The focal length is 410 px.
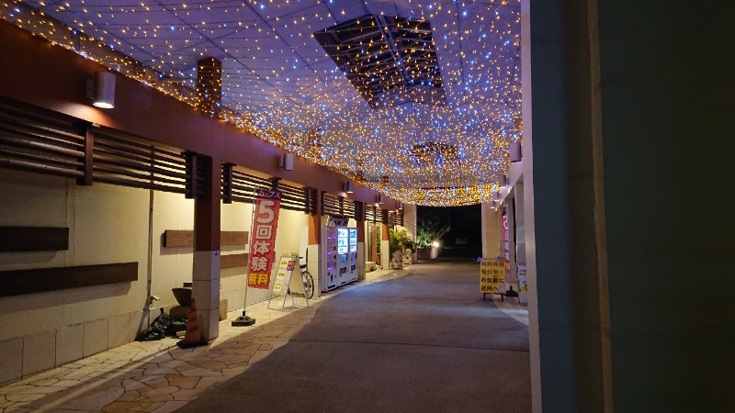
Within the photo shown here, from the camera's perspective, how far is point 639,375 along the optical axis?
1956 millimetres

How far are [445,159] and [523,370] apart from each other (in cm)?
1054

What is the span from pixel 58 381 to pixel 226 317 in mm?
3753

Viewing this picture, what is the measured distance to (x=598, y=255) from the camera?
2.18 metres

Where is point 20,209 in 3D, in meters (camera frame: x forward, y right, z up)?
(4.95, -4.18, -0.04)

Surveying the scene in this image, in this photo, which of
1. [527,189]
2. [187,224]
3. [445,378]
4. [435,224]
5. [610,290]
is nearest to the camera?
[610,290]

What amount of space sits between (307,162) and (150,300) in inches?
205

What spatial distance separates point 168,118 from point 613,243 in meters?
5.84

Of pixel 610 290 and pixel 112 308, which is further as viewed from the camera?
pixel 112 308

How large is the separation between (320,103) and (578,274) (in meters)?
7.73

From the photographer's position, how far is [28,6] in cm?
521

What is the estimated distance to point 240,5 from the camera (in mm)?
5340

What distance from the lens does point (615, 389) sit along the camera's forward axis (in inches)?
77.7

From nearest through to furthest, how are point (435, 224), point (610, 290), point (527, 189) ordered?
point (610, 290), point (527, 189), point (435, 224)

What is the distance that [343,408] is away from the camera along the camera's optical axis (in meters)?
3.86

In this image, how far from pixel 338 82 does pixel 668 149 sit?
6692 mm

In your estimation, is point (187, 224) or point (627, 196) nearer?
point (627, 196)

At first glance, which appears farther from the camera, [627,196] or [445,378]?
[445,378]

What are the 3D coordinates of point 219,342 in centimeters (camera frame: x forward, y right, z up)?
(643, -232, -214)

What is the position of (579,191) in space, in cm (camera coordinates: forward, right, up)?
(227, 117, 8)

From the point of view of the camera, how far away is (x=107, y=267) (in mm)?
6129

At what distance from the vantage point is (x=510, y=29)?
5.94 m

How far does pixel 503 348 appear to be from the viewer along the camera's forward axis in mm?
5949
